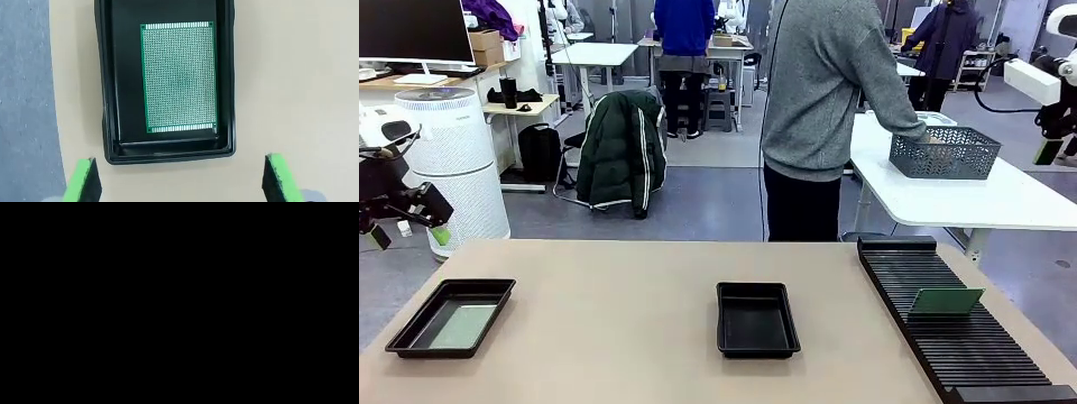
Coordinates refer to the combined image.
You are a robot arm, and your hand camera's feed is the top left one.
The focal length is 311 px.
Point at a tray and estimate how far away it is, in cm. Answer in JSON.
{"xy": [125, 75], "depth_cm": 33.1}
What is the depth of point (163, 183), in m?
0.349
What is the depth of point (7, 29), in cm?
111.2
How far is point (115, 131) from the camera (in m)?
0.324
